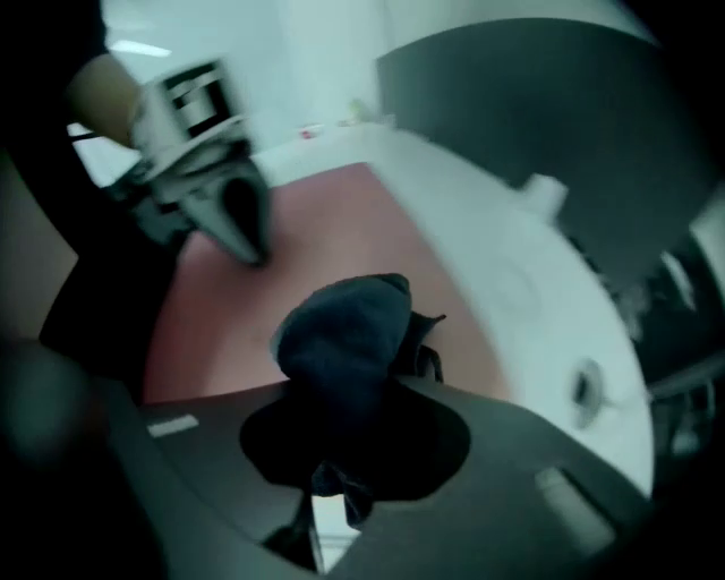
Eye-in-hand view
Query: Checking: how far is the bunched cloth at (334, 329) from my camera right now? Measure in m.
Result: 0.096 m
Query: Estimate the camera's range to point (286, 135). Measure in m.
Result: 0.525 m
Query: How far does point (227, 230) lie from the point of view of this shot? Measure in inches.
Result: 5.2 in
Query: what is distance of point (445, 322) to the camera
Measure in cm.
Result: 11.6 cm
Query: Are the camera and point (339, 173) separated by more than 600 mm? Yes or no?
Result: no
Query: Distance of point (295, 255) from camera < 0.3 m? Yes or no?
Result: yes
